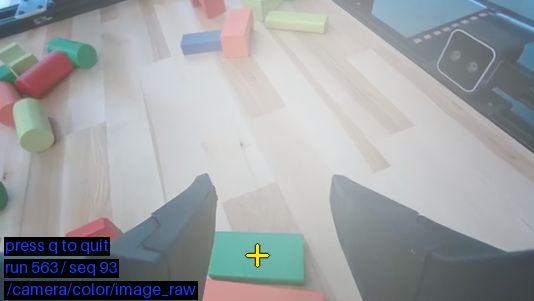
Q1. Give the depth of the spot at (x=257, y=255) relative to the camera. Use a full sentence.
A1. Relative to the camera, the spot at (x=257, y=255) sits at a depth of 19.6 cm.

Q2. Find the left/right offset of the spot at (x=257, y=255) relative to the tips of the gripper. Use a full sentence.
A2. Taken left-right from the claw, the spot at (x=257, y=255) is located 0.2 cm to the left.

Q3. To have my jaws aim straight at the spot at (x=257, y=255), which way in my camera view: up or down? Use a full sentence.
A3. Seen from the hand camera, aiming at the spot at (x=257, y=255) calls for a shift down.

